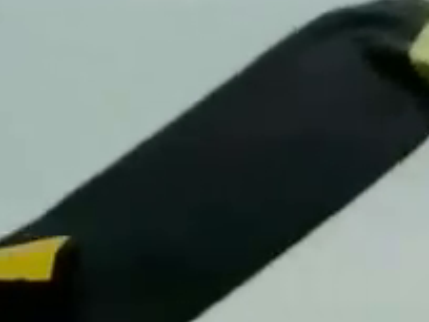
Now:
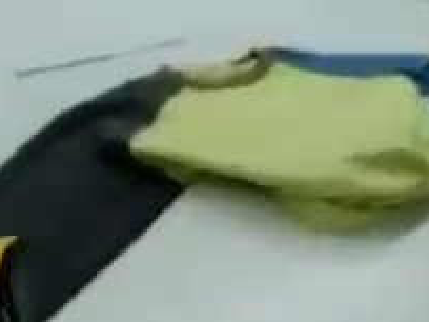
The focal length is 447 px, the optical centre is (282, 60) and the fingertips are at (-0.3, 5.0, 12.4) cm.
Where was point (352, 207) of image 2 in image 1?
out of view
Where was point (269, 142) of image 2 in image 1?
out of view
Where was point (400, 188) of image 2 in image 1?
out of view
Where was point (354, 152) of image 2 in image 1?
out of view
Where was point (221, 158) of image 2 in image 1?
out of view
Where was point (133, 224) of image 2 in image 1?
[415, 126]
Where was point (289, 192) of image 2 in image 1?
out of view
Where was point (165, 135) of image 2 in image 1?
out of view
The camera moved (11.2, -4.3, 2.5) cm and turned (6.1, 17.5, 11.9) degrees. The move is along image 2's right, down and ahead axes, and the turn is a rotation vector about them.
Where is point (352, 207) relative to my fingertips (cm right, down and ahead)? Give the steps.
In image 1: out of view, so can't triangulate
Depth by eye: about 29.9 cm
Right of the camera: about 4.9 cm
Down from the camera: about 10.3 cm
From the fingertips = (right, down, depth) - fingertips = (4.9, 10.3, 29.9) - (-0.3, 5.0, 12.4) = (5.2, 5.3, 17.5) cm
If I closed now, would that point be between the fingertips? no
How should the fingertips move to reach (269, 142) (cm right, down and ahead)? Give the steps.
In image 1: out of view, so can't triangulate
Depth by eye: about 33.8 cm
Right of the camera = (x - centre x) * depth / focal length = (269 - 282) * 33.8 / 447 = -1.0 cm
Down from the camera = (y - centre y) * depth / focal length = (142 - 60) * 33.8 / 447 = 6.2 cm
From the fingertips = (right, down, depth) - fingertips = (-1.0, 6.2, 33.8) - (-0.3, 5.0, 12.4) = (-0.7, 1.2, 21.4) cm
If I closed now, would that point be between the fingertips? no
